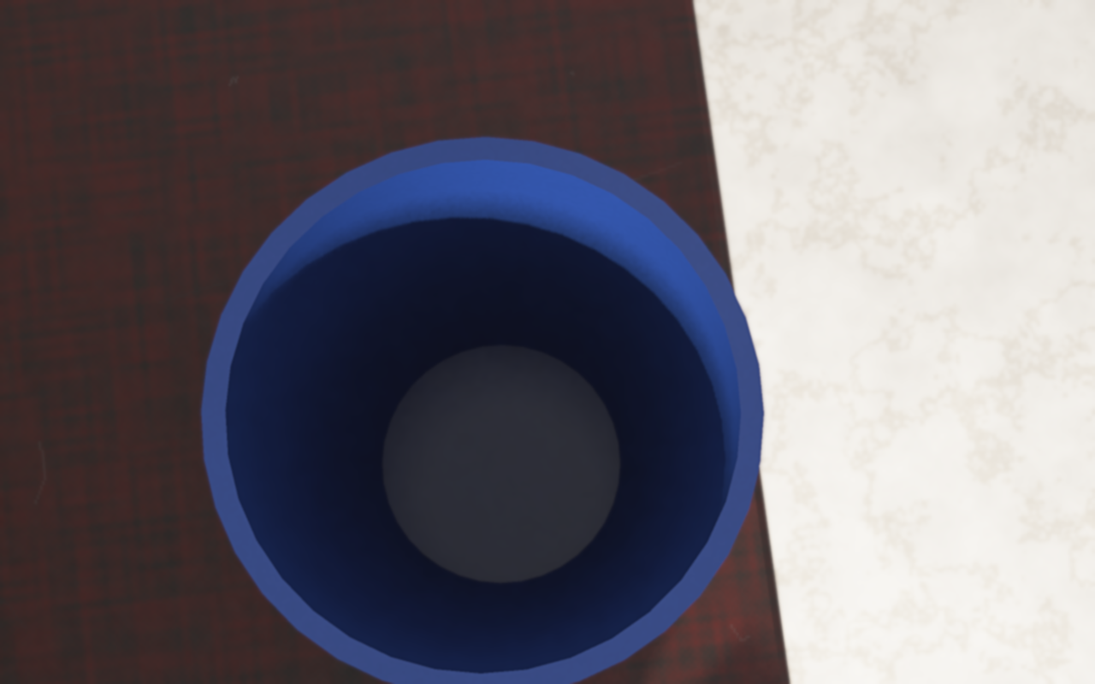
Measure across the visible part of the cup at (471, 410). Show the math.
True size: about 7.1 cm
Edges: (201, 410), (764, 410)
Size in the image = 764 - 201 = 563 px
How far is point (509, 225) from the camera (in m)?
0.251
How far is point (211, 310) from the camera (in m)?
0.329
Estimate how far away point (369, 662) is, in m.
0.216
